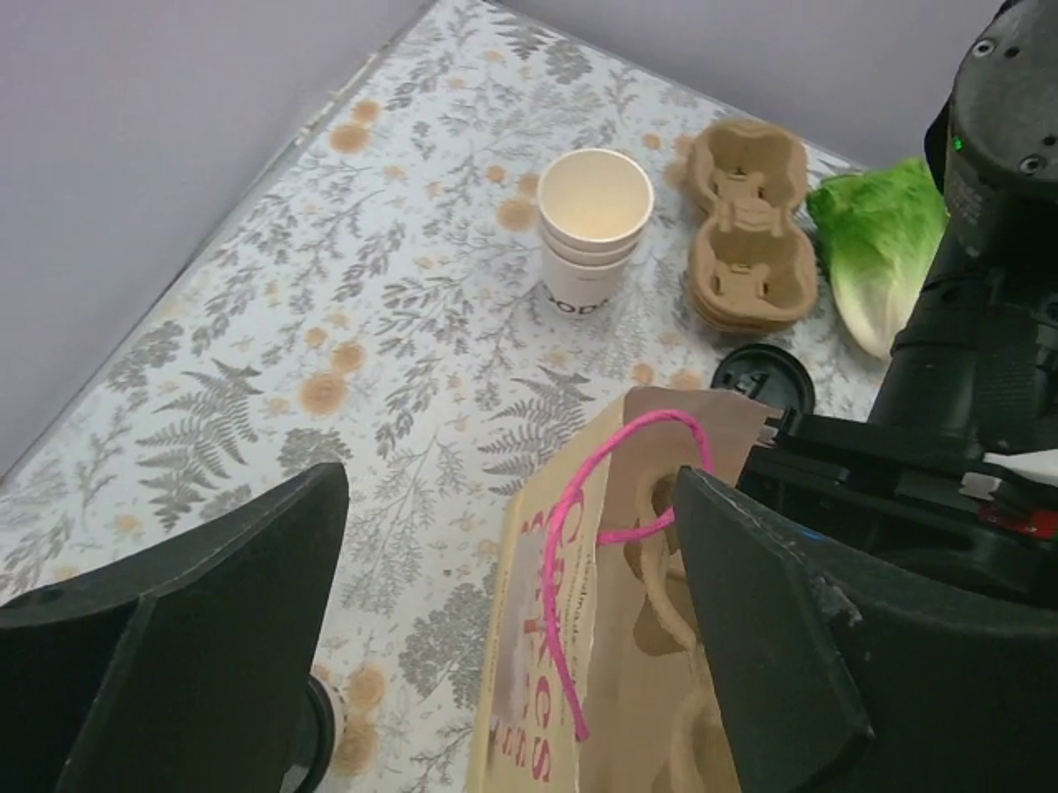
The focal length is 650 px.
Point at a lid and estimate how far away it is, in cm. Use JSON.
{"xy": [762, 372], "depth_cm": 58.6}
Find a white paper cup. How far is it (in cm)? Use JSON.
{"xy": [592, 194], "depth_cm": 50.2}
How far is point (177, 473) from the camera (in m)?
0.556
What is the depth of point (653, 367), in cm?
60.1
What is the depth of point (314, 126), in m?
0.696
